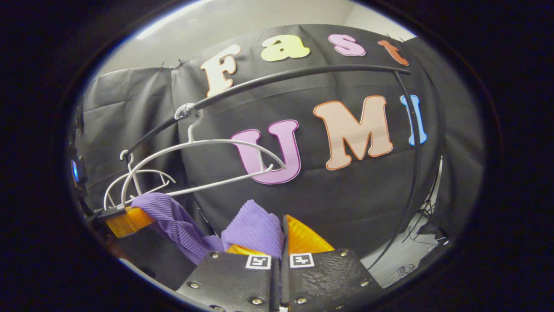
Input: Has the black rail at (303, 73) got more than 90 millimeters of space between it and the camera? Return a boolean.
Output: True
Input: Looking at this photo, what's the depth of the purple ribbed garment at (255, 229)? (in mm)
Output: 97 millimeters
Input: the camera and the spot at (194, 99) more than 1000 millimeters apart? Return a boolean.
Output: False
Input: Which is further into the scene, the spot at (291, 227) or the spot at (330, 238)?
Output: The spot at (330, 238)
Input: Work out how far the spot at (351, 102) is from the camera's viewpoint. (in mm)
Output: 463 millimeters
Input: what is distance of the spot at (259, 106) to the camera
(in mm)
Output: 559 millimeters
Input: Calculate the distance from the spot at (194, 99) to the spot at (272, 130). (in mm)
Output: 489 millimeters
